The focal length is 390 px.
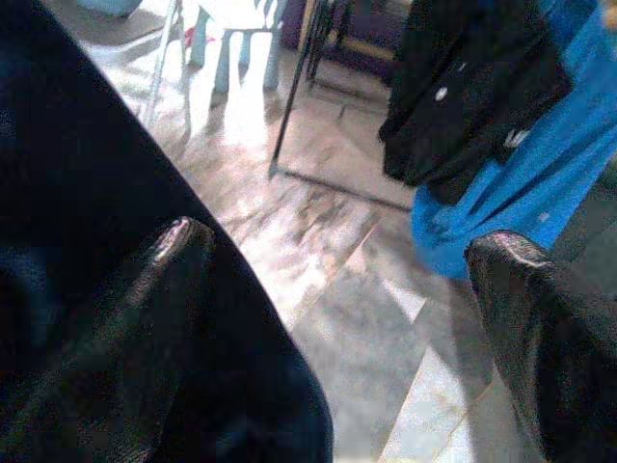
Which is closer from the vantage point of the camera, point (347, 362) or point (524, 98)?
point (524, 98)

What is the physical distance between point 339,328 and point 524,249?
913 millimetres

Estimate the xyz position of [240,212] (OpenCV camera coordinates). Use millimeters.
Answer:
(-199, -40, 1155)

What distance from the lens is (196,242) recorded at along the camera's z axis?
88mm

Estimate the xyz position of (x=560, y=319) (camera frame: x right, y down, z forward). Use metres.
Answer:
(0.041, 0.015, 0.064)

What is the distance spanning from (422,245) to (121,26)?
908 millimetres

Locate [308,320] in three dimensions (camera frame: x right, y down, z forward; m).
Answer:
(0.000, 0.229, 0.955)

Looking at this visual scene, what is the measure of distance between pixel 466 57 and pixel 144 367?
2.464 feet

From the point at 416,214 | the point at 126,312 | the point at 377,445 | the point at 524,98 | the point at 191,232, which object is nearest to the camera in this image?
the point at 126,312

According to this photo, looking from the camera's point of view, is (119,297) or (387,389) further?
(387,389)

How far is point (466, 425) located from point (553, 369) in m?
0.96

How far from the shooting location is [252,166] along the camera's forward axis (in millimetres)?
1320

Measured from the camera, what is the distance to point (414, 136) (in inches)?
29.44

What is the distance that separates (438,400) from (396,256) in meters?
0.42

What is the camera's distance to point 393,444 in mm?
807

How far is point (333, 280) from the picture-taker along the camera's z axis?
1058 mm

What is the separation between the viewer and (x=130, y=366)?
2.47 inches

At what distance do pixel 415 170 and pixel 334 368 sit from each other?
1.553 feet

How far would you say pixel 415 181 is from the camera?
2.571ft

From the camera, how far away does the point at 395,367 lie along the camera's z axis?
0.92 metres

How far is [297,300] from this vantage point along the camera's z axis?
0.99m

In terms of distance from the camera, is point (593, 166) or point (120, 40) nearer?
point (593, 166)

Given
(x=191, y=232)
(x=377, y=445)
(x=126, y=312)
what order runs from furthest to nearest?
(x=377, y=445) > (x=191, y=232) > (x=126, y=312)
